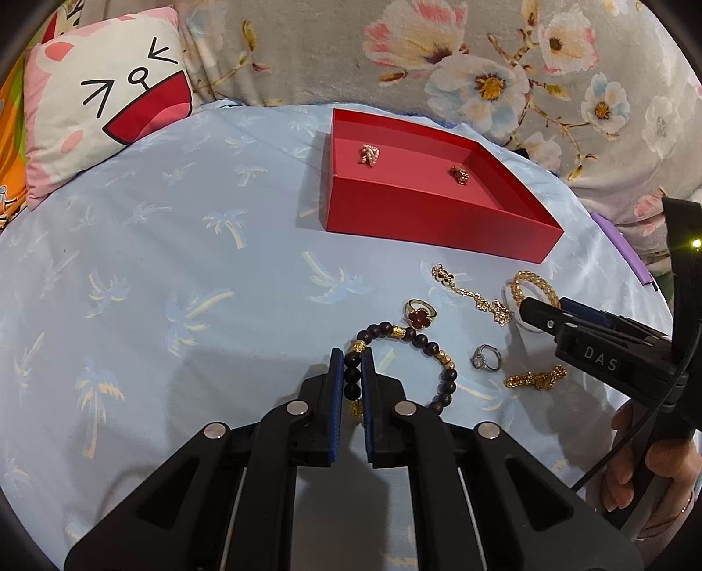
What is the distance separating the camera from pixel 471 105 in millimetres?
424

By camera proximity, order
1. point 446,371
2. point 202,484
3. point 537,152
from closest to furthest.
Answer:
point 202,484 < point 446,371 < point 537,152

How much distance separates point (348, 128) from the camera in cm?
34.8

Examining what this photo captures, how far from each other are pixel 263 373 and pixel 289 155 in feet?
0.870

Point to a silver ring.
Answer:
[486,358]

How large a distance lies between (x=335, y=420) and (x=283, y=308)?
0.091 m

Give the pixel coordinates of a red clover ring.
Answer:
(419, 317)

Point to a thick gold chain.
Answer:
(533, 379)

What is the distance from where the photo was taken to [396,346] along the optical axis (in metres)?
0.149

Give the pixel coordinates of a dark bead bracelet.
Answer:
(432, 352)

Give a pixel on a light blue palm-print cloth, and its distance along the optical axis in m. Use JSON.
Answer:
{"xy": [176, 264], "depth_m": 0.157}

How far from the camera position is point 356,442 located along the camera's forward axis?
0.357ft

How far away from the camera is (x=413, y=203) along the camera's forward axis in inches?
7.45

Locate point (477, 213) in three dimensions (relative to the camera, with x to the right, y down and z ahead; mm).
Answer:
(102, -58, 197)

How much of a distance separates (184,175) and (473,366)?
1.054 feet

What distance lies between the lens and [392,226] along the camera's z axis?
0.207 metres

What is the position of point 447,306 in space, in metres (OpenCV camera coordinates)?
(0.066, 0.015, 0.178)

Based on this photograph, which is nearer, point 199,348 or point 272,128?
point 199,348

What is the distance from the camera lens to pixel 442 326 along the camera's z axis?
165 mm

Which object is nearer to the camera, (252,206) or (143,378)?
(143,378)

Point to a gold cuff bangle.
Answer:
(531, 283)

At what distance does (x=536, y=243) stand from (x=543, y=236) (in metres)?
0.011

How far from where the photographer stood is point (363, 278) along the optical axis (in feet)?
0.593
